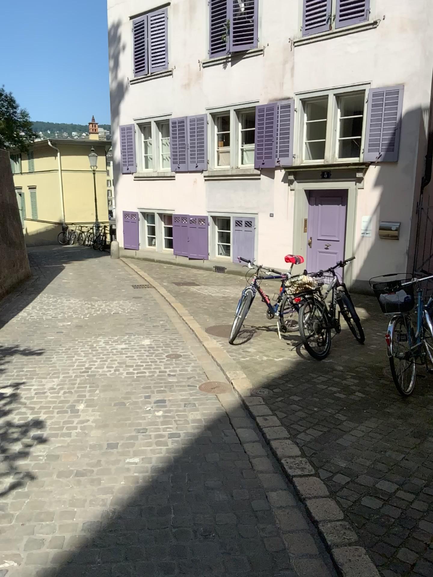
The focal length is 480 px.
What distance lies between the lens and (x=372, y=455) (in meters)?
3.04

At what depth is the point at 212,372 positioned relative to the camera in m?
4.56

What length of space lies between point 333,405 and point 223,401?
34.6 inches

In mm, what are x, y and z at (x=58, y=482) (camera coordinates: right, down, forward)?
(-891, 1098, 2707)

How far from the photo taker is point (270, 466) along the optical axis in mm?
2916

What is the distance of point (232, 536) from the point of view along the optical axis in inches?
90.0

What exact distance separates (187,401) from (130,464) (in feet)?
3.37

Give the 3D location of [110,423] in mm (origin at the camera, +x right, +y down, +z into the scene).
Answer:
(-773, 991, 3488)

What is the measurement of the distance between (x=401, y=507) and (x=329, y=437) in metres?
0.81

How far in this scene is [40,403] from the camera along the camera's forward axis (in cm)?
381

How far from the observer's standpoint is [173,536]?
2.28m

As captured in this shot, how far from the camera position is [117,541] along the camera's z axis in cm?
223

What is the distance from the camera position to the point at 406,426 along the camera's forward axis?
347 cm

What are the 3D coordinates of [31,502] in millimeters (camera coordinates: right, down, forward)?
(-968, 1125, 2514)

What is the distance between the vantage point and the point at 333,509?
96.3 inches
